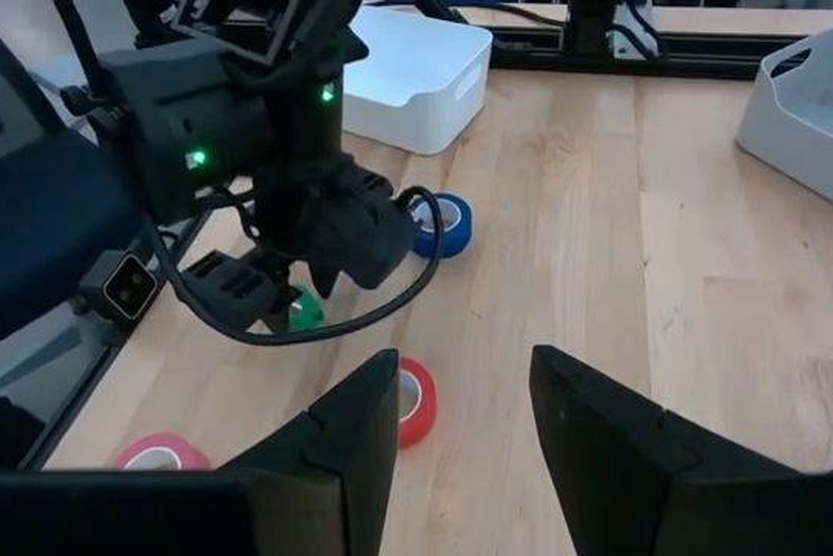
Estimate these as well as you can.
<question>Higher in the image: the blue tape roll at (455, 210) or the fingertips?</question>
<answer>the blue tape roll at (455, 210)</answer>
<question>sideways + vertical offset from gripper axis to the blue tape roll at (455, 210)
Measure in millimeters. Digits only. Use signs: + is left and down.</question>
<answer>-25, 43</answer>
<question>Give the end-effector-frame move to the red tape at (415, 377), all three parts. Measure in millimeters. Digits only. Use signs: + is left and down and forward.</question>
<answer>11, 131, 210</answer>
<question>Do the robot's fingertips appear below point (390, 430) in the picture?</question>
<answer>no</answer>
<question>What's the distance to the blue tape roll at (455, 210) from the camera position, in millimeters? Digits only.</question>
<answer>452</answer>
